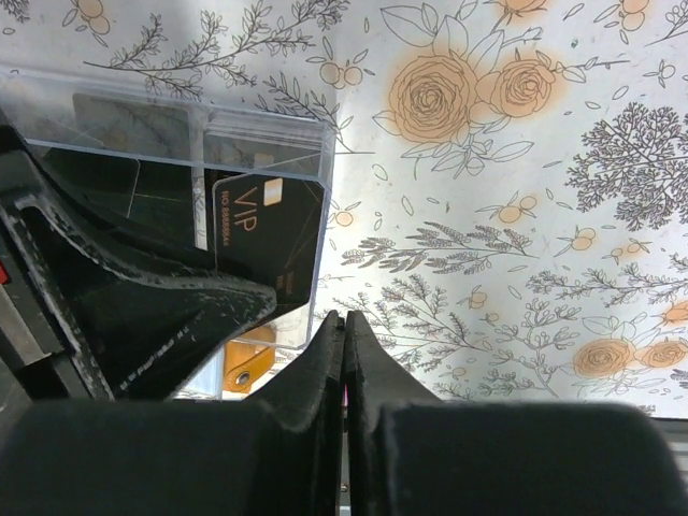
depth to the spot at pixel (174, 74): 0.213 meters
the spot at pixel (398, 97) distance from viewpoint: 0.216 meters
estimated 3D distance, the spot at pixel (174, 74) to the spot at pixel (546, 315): 0.252 meters
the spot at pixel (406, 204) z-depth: 0.249 meters
